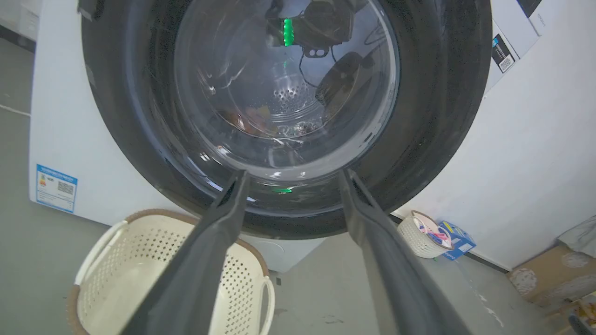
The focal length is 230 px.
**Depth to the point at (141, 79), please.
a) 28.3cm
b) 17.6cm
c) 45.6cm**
a)

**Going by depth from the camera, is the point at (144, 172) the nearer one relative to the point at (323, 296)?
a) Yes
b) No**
a)

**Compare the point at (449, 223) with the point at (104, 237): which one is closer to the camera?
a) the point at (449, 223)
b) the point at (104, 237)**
b)

